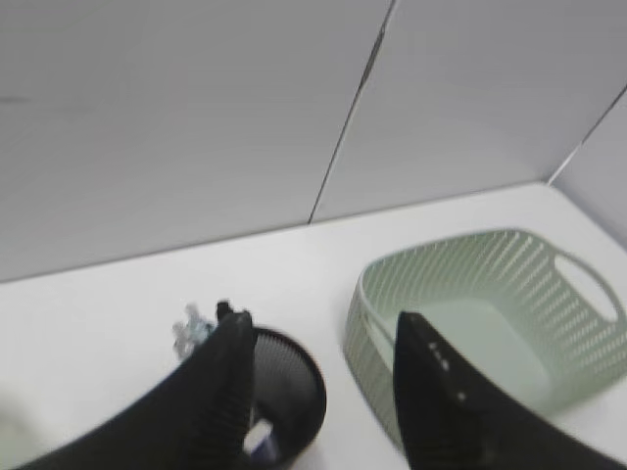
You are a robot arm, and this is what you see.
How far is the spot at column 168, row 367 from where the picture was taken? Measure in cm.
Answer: 35.2 cm
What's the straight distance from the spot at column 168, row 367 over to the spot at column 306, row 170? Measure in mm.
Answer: 197 mm
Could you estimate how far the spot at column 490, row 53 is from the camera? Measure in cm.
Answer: 43.5 cm
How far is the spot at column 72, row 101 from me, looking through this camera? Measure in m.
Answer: 0.286 m
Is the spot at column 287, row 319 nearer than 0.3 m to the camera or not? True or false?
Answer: False
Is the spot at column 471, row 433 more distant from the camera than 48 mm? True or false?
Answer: True
